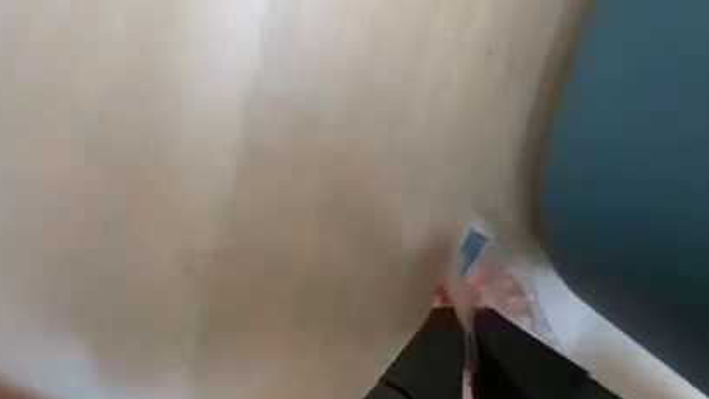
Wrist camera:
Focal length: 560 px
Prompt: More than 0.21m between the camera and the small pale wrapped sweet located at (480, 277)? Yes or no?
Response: no

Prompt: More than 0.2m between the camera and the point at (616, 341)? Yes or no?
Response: no

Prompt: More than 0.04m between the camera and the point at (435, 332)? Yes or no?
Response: yes

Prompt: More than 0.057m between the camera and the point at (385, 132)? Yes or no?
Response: yes

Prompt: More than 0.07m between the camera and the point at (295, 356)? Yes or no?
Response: yes

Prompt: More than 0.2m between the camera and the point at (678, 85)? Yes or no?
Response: no

